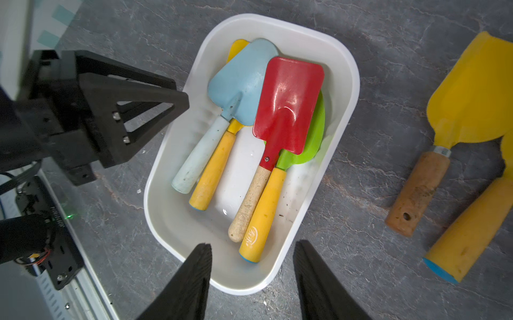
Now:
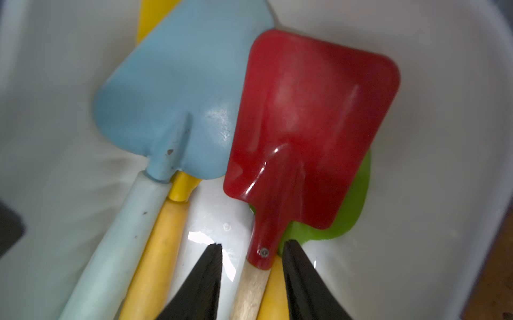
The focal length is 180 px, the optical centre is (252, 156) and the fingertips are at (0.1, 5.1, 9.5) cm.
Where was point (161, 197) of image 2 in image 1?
[225, 126]
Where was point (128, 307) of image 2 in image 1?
[204, 175]
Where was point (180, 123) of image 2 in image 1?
[237, 96]
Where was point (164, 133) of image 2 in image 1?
[230, 99]
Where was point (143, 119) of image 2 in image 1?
[223, 92]
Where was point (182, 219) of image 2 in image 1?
[231, 141]
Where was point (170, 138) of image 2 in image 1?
[232, 101]
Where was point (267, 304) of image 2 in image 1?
[265, 188]
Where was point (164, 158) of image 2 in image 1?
[228, 109]
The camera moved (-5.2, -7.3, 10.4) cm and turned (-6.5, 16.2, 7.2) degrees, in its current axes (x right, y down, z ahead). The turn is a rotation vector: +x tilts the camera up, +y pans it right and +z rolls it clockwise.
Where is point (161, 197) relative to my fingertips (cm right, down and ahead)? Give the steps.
Match in image 1: (225, 126)
Lens distortion: small, but non-square pixels can throw off triangulation
Depth by eye ≈ 10.1 cm
Right of the camera = (x − centre x) × depth / focal length = (161 − 252) × 10.1 / 180 = -5.1 cm
Down from the camera = (y − centre y) × depth / focal length = (197 − 156) × 10.1 / 180 = 2.3 cm
From the fingertips = (right, down, depth) − fingertips = (-5.1, 2.3, 10.1) − (0.1, 5.1, 9.5) = (-5.2, -2.8, 0.6) cm
Between the fingers? no
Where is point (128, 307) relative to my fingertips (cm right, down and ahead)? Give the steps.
Match in image 1: (204, 175)
Lens distortion: small
With the camera's turn undone = (204, 175) rotated by (6.5, -16.2, -7.2) degrees = (146, 166)
Shift in y = 166 − 307 = -141 px
Pixels from centre = 166 − 156 = 10 px
Depth = (focal length × move down − pixels from centre × move ahead) / shift = (180 × (-7.3) − 10 × 10.4) / (-141) = (-1314 − 104) / (-141) = -1418 / (-141) = 10.1 cm
Right of the camera ≈ -7.1 cm
Down from the camera ≈ 8.0 cm
From the fingertips = (right, down, depth) − fingertips = (-7.1, 8.0, 10.1) − (0.1, 5.1, 9.5) = (-7.2, 2.9, 0.6) cm
Between the fingers? no
